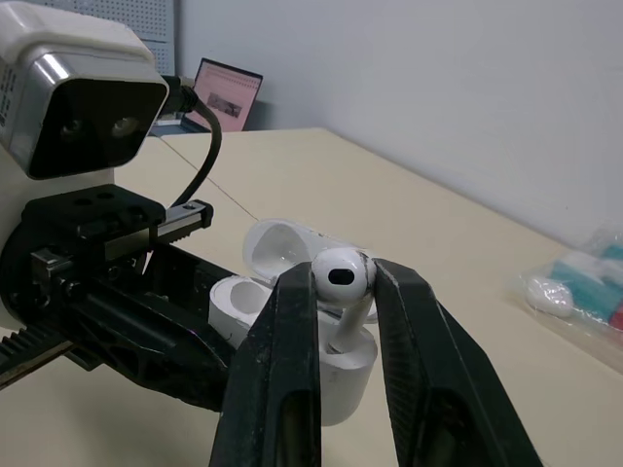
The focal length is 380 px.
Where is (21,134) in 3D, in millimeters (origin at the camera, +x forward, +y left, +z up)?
(99, 77, 26)

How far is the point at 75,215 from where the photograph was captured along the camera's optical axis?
0.120 meters

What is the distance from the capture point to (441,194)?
0.677 m

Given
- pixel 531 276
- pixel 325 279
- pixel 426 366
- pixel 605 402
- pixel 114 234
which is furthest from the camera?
pixel 531 276

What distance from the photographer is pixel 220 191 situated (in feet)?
1.726

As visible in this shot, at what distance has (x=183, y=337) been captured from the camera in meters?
0.105

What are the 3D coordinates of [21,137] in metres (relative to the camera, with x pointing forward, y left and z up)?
(0.099, 0.077, 0.026)

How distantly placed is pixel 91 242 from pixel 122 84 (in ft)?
0.158

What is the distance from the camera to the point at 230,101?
37.35 inches

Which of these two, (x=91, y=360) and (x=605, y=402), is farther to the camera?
(x=605, y=402)

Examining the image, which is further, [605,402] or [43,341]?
[605,402]

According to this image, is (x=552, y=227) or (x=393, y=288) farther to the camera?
(x=552, y=227)

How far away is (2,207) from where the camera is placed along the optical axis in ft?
0.380

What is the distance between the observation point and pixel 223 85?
96.2 centimetres

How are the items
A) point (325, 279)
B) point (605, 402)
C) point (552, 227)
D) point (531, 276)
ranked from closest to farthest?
point (325, 279) → point (605, 402) → point (531, 276) → point (552, 227)

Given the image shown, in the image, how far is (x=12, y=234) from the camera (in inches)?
4.75

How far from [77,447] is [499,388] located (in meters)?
0.238

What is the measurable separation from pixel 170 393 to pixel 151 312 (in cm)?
2.3

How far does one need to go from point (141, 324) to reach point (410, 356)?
7.9 cm

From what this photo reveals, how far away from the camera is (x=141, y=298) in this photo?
11.6 centimetres

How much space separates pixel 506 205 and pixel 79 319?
660 mm

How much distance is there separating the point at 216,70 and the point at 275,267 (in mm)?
971

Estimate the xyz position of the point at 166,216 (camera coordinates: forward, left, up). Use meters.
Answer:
(0.151, 0.058, 0.007)
